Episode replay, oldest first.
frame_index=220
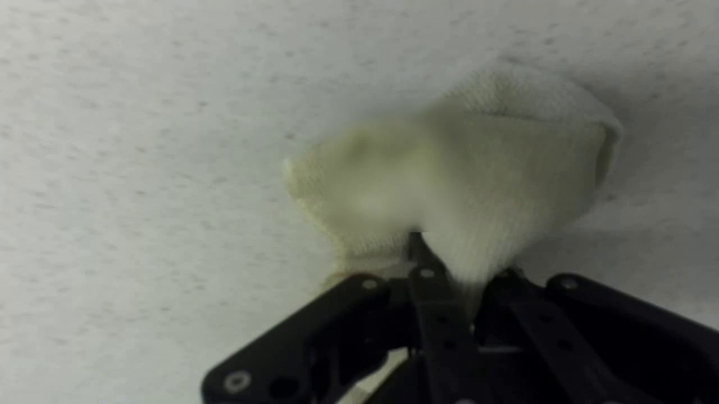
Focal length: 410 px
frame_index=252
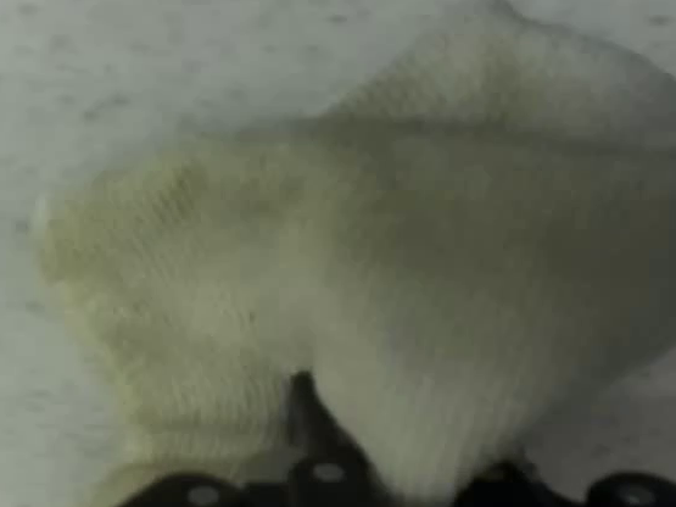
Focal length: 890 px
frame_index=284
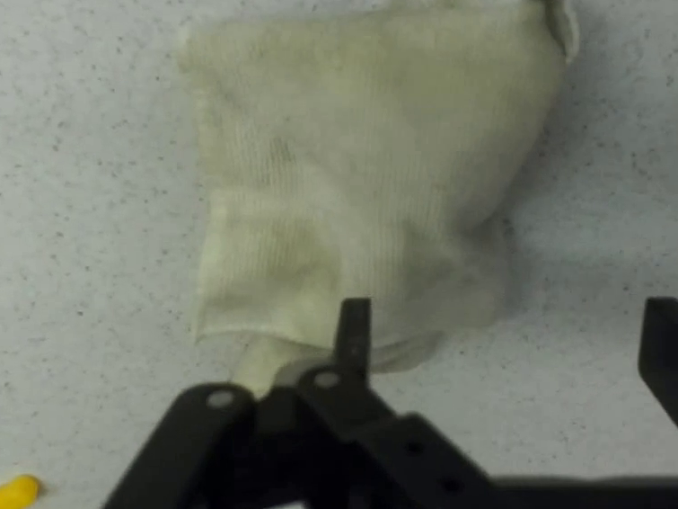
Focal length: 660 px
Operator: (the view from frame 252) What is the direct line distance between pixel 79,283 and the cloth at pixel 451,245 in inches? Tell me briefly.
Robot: About 2.6 inches.
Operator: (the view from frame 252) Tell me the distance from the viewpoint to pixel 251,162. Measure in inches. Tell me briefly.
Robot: 6.1 inches, roughly.
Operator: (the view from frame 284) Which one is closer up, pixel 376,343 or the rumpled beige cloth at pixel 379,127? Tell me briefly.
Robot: It looks like the rumpled beige cloth at pixel 379,127 is nearer.
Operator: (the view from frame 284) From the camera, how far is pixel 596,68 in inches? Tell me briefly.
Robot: Maybe 9.4 inches.
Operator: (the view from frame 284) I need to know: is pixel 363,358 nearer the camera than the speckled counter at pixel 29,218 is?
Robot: yes
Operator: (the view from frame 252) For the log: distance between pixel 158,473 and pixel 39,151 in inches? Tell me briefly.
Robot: roughly 2.6 inches
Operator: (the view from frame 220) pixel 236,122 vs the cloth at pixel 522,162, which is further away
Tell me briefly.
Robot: Pixel 236,122 lies farther out.
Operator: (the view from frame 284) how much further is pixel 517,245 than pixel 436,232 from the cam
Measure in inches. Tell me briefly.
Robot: 1.8 inches behind.
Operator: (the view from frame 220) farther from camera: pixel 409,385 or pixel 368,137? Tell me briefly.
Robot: Farther: pixel 368,137
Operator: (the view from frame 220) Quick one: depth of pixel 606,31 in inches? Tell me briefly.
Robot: Maybe 6.0 inches.
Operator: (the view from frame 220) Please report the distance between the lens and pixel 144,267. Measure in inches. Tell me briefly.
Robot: Looks like 7.3 inches.
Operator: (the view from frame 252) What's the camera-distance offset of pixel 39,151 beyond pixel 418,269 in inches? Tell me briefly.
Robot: 0.9 inches, approximately.
